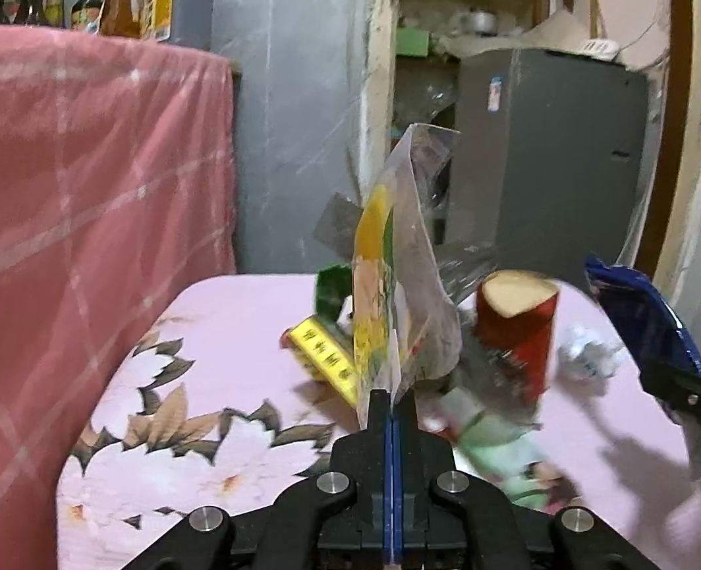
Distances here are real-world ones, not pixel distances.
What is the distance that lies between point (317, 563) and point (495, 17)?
2.118 m

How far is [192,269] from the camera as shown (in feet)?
1.504

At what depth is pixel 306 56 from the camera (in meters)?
0.579

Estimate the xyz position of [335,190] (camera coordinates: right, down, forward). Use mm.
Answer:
(-28, -162, 681)

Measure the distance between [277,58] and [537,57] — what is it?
698mm

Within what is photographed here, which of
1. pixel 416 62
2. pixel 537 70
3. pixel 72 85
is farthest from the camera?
pixel 416 62

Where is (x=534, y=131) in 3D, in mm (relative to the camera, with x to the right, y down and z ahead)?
(484, -417, 947)

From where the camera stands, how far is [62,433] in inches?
8.23

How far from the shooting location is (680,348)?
0.152 meters

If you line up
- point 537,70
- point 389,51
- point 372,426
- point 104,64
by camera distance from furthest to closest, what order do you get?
point 537,70, point 389,51, point 104,64, point 372,426

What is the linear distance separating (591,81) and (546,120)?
0.199 meters

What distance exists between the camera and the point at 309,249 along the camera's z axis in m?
0.728

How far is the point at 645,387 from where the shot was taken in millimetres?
160

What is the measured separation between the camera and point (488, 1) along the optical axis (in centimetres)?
150.9

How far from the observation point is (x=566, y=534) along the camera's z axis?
5.6cm

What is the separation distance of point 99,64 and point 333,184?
1.569ft

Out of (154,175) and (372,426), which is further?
(154,175)

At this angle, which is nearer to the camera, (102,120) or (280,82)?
(102,120)

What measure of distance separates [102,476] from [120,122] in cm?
25.9

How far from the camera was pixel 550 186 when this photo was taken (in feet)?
3.316

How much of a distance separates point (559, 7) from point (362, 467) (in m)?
2.035

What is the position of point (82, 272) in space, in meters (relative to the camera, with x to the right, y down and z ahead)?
(-0.194, -0.011, 0.244)

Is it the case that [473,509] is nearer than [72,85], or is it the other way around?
[473,509]
